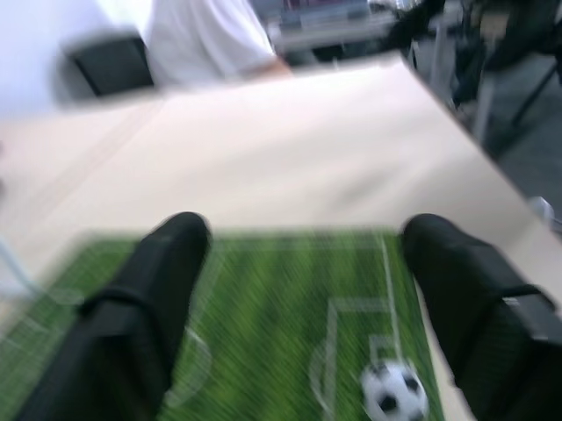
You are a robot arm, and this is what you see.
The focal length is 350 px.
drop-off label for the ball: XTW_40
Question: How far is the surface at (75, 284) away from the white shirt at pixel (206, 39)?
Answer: 84.1 centimetres.

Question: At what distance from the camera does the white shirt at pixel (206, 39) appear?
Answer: 90.6 centimetres.

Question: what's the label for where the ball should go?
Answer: XTW_40

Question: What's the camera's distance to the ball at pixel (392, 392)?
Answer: 12.9 centimetres.

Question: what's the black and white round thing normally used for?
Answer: playing soccer

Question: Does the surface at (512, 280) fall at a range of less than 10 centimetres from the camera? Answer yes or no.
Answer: Yes.

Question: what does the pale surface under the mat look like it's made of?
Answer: it looks like light wood or a wood-look laminate.

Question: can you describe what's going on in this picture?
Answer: a black two-fingered gripper is held over a pale tabletop with a green mat marked like a soccer field. a small black and white ball sits near the bottom right of the mat. in the blurry background there's someone in a white top and some dark equipment.

